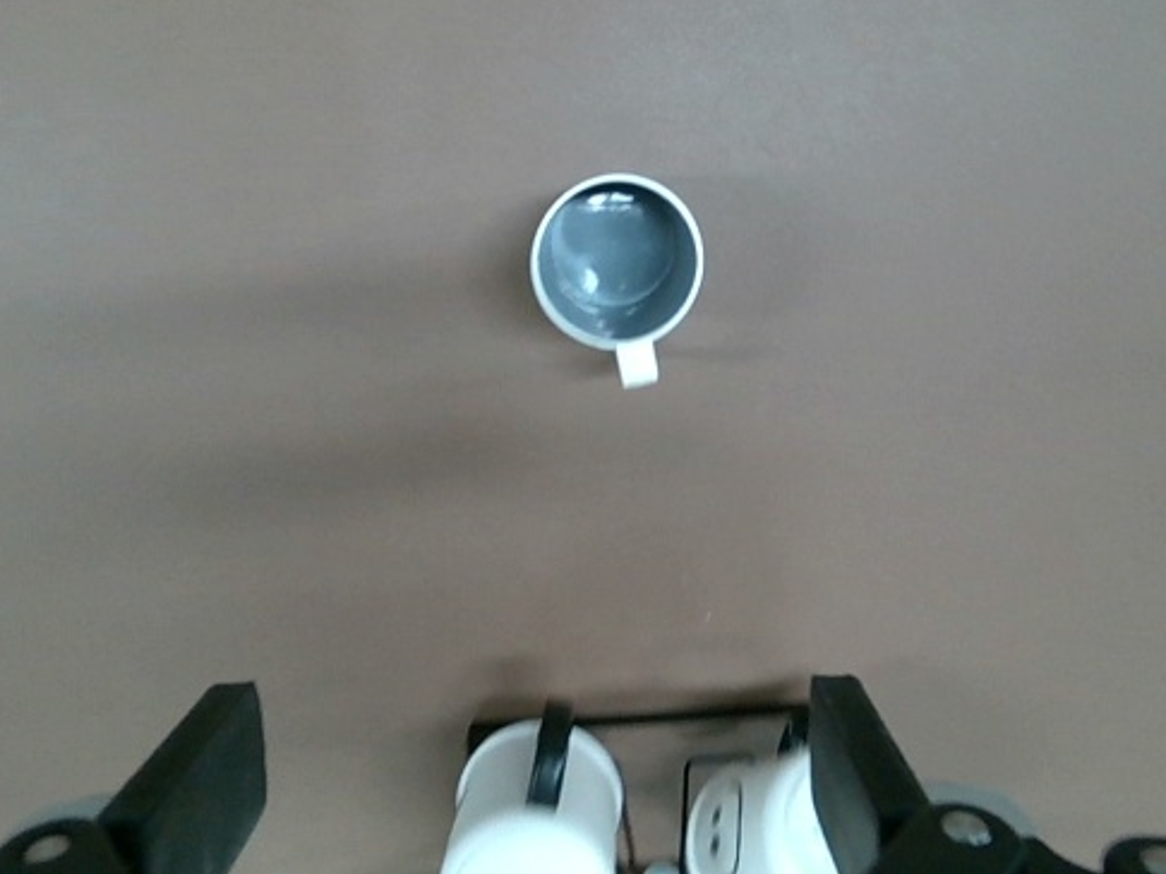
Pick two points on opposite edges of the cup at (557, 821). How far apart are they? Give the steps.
True size ≈ 8.3 cm
Edge pixels: (458, 813), (618, 826)
Size in pixels = √((618 - 458)² + (826 - 813)²) = 161 px
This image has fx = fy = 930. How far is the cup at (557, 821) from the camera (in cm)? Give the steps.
Depth = focal length · true size / size in pixels = 930 · 8.3 / 161 = 47.9 cm
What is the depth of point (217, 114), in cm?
52.5
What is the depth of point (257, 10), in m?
0.514
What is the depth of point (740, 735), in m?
0.599
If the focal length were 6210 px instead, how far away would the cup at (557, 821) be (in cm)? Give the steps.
Depth = focal length · true size / size in pixels = 6210 · 8.3 / 161 = 320.1 cm
